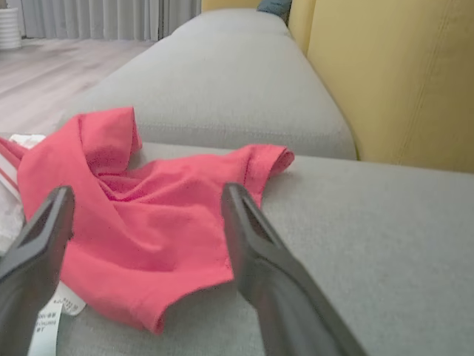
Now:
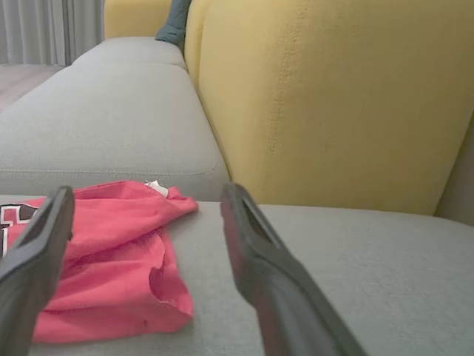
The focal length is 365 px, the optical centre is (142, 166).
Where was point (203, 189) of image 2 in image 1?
[327, 152]
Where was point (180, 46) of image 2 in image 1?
[284, 16]
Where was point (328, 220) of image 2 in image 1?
out of view
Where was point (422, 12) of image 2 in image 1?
out of view
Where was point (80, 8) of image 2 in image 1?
out of view
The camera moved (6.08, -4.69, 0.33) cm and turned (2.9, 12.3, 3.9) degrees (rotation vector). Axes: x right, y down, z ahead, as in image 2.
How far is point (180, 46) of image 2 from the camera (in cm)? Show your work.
Same point in image 1: (284, 16)
Lens distortion: small
Corrected for the turn = (284, 16) rotated by (-2.9, -12.3, -3.9) degrees = (189, 38)
Disparity in x = 189 - 180 = 9 px, too small to triangulate
Depth ≈ 233.4 cm
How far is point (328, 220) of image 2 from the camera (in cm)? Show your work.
Same point in image 1: out of view, so can't triangulate
Depth ≈ 43.5 cm
